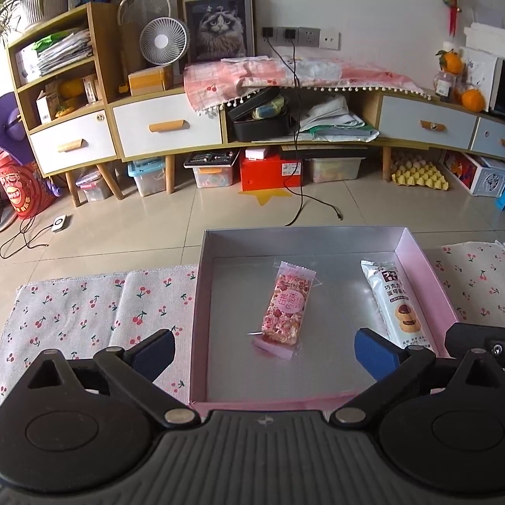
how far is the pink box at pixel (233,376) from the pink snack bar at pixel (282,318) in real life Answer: roughly 7.0 centimetres
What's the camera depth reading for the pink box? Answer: roughly 24.7 centimetres
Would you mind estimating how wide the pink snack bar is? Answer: roughly 3.3 centimetres
